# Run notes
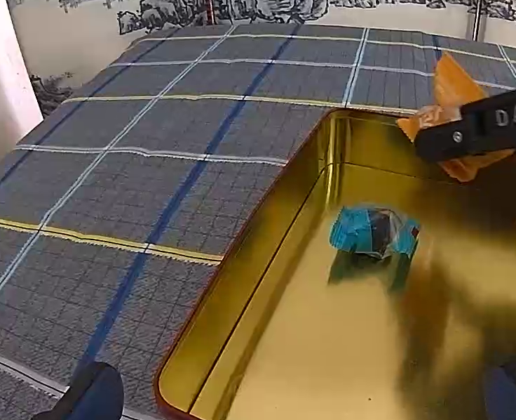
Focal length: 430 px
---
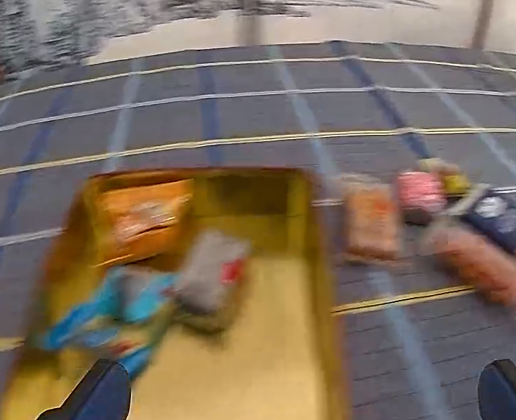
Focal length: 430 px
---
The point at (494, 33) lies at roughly 803 millimeters from the camera.
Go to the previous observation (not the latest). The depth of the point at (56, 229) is 308 millimeters.
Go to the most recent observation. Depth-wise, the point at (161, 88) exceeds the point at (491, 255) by 258 millimeters.
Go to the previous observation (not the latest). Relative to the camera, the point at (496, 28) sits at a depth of 653 millimeters.
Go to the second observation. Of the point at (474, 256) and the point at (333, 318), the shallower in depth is the point at (333, 318).
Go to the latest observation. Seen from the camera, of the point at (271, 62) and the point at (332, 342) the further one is the point at (271, 62).
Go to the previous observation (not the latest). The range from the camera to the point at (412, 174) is 309 millimeters.
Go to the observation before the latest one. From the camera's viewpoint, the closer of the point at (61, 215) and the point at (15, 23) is the point at (61, 215).
